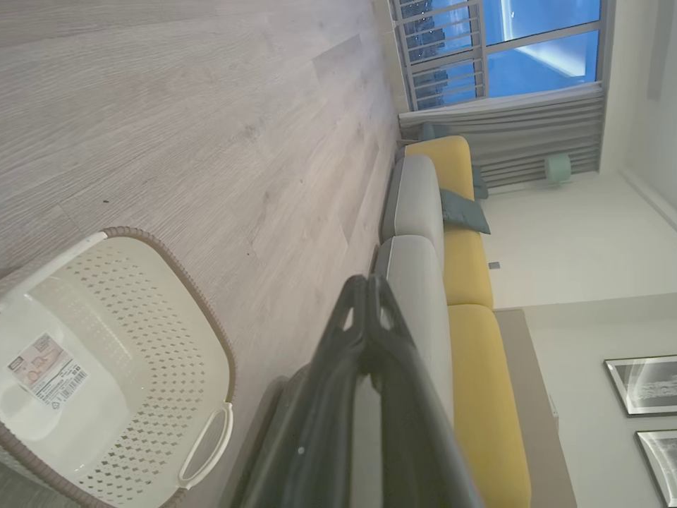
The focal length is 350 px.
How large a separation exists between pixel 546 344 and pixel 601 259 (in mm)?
907

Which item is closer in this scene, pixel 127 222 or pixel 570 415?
pixel 127 222

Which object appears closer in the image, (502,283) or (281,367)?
(281,367)

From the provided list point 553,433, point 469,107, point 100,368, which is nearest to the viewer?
point 100,368

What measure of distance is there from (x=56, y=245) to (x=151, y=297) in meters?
0.137

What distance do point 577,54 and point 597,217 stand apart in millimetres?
1985

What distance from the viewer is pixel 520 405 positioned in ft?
6.453

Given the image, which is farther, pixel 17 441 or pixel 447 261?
pixel 447 261

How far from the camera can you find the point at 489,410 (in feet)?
5.482

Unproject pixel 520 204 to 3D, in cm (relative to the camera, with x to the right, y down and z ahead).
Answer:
(207.4, -56.0, 370.6)

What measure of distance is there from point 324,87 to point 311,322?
1.096m

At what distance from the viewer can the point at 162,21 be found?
69.5cm

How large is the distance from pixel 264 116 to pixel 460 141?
2.573 m

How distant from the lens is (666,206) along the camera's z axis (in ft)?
9.549

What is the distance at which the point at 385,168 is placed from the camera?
8.937 ft

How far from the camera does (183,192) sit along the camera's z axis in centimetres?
71.0

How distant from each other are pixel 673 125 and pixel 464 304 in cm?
284.6

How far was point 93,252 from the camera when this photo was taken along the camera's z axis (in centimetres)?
42.0

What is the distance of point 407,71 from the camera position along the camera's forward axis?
3855 mm

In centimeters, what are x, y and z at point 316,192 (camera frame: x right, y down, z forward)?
(-8.6, -24.1, 134.5)

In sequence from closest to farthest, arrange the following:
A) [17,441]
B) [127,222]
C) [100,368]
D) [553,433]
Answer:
1. [17,441]
2. [100,368]
3. [127,222]
4. [553,433]

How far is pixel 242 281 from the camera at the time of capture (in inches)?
33.68

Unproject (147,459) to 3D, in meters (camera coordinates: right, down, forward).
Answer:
(-0.249, 0.269, 0.474)
